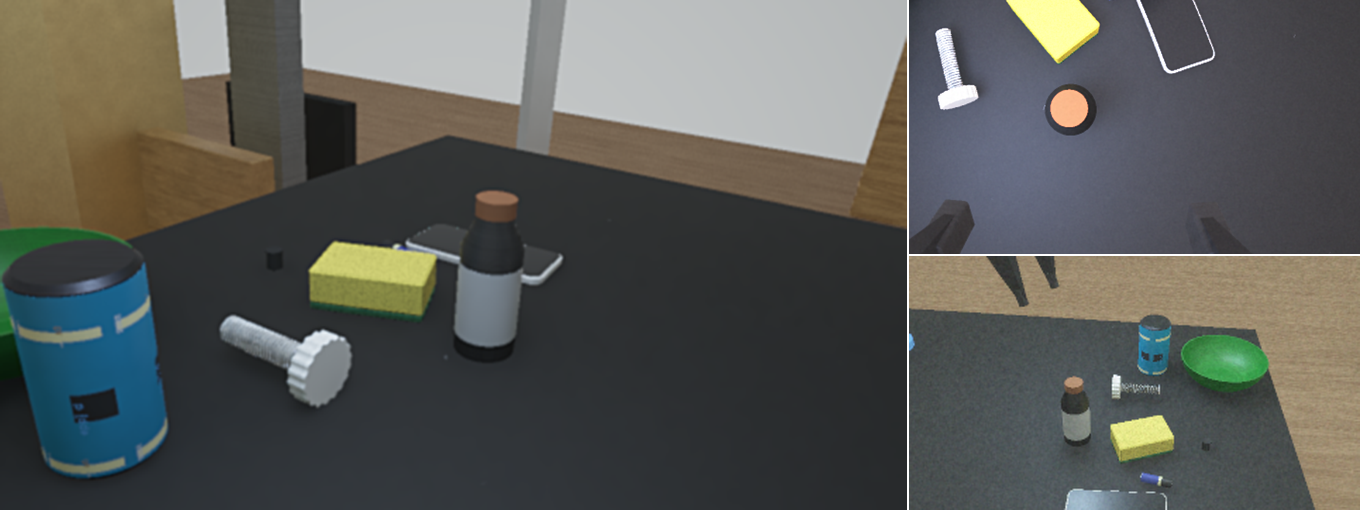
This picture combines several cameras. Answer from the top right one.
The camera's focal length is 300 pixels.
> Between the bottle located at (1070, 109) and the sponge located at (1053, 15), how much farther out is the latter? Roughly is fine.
By about 79 mm.
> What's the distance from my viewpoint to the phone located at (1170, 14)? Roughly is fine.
Its depth is about 370 mm.
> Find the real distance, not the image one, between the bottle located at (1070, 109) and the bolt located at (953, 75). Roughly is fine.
177 mm
